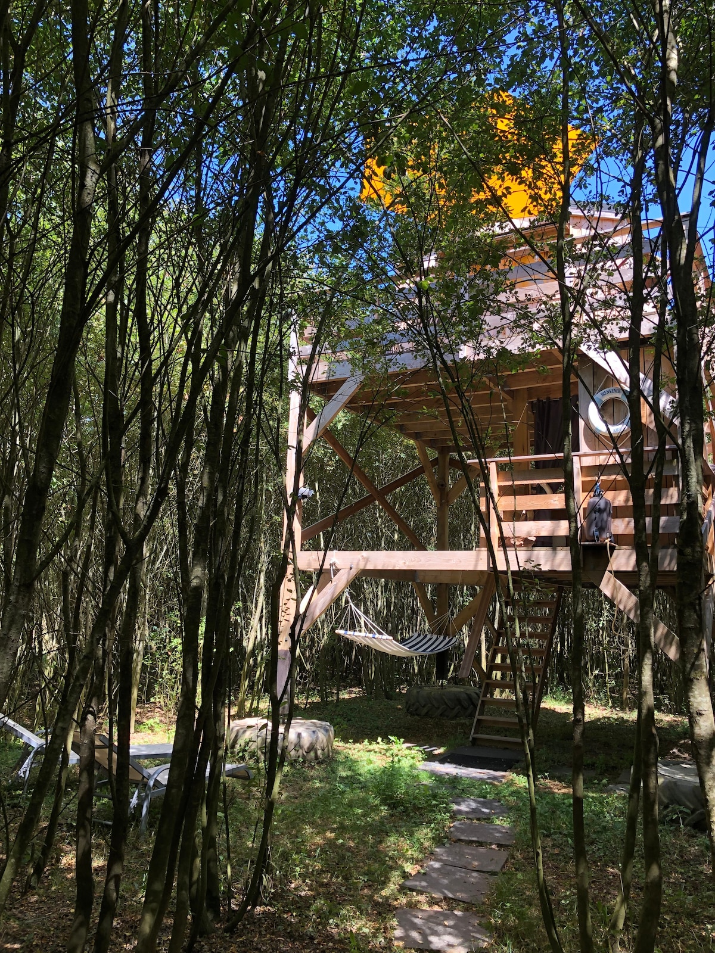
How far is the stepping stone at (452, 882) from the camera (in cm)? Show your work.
Edges: (406, 880), (484, 898)
Real size ≈ 34.4 cm
Apparent size = √((484 − 406)² + (898 − 880)²) = 80 px
Focal length ≈ 710 px
Distance = focal length × real size ÷ apparent size = 710 × 34.4 ÷ 80 = 305.3 cm
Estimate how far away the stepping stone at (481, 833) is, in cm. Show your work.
Edges: (449, 830), (514, 835)
Real size ≈ 34.4 cm
Apparent size = √((514 − 449)² + (835 − 830)²) = 65 px
Distance = focal length × real size ÷ apparent size = 710 × 34.4 ÷ 65 = 375.8 cm
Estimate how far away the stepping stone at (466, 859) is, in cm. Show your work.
Edges: (434, 850), (504, 862)
Real size ≈ 34.1 cm
Apparent size = √((504 − 434)² + (862 − 850)²) = 71 px
Distance = focal length × real size ÷ apparent size = 710 × 34.1 ÷ 71 = 341.0 cm
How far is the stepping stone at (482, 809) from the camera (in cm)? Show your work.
Edges: (453, 809), (508, 809)
Real size ≈ 32.9 cm
Apparent size = 508 − 453 = 55 px
Distance = focal length × real size ÷ apparent size = 710 × 32.9 ÷ 55 = 424.7 cm
